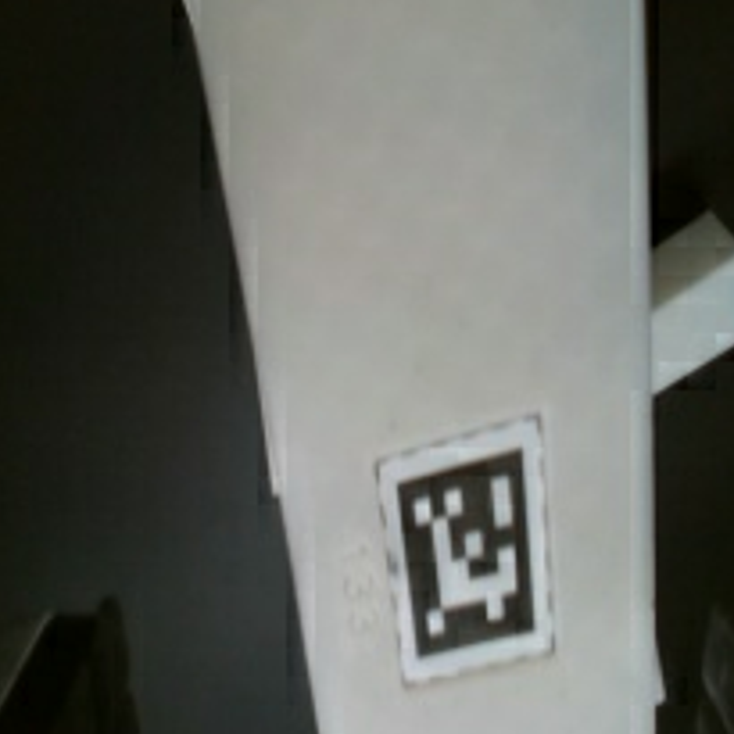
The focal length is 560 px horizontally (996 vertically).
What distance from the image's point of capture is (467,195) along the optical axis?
0.078 meters

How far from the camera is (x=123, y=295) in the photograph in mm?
248

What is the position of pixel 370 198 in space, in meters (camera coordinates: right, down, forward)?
(0.001, -0.013, 0.079)

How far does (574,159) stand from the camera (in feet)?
0.250

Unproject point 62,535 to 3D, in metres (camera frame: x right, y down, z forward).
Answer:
(-0.147, 0.046, 0.278)

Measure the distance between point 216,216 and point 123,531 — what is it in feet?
0.341

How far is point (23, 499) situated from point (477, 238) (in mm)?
269

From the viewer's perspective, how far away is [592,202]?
0.253ft

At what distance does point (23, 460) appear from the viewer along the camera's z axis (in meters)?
0.269

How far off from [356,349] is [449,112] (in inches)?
0.92

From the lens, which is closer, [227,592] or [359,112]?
[359,112]

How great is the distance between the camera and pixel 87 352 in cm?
25.5

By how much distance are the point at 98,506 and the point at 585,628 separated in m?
0.243

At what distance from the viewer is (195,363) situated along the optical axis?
0.253 metres

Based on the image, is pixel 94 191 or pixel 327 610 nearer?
pixel 327 610

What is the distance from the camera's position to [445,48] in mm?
74

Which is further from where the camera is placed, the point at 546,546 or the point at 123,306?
the point at 123,306

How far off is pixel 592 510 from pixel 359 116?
0.163ft

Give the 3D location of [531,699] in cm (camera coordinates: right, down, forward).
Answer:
(2.8, 3.2, 9.7)

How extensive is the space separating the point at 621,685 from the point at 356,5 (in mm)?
76

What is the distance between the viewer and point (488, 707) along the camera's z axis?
0.322 feet
